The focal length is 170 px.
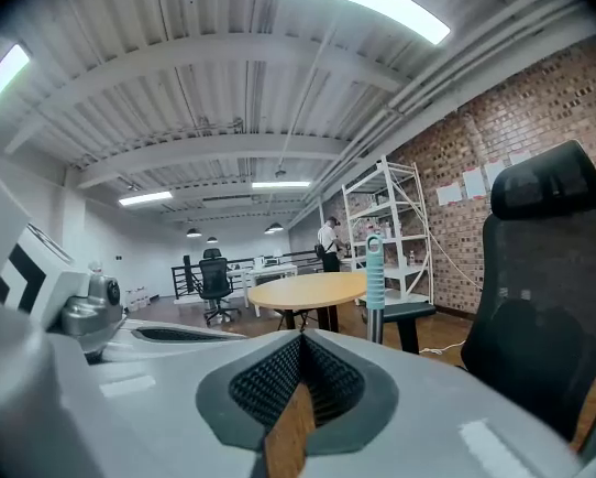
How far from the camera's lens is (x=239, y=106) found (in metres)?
1.94

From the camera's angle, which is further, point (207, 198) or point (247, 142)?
point (207, 198)

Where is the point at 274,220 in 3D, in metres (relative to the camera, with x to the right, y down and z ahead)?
(-0.838, -0.646, 5.839)

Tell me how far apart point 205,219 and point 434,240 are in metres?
6.28

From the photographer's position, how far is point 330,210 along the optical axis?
15.361ft

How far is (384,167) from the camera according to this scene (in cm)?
176.9

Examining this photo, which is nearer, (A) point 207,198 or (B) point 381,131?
(B) point 381,131

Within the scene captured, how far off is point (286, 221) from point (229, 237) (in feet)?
6.85

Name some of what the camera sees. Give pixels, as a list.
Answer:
- handle (372, 284)

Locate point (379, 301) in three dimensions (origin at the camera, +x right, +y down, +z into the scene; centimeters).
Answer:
(10.7, 8.1, 19.3)

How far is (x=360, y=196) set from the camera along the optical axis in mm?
3330

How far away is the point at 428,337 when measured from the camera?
126.7 centimetres

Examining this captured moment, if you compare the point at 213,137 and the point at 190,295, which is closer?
the point at 213,137

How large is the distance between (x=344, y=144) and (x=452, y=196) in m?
2.18

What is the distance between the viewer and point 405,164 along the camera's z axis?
6.958ft

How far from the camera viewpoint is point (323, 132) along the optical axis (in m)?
2.75

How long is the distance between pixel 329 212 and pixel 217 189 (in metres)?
3.22

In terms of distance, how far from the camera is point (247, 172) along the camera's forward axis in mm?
3900
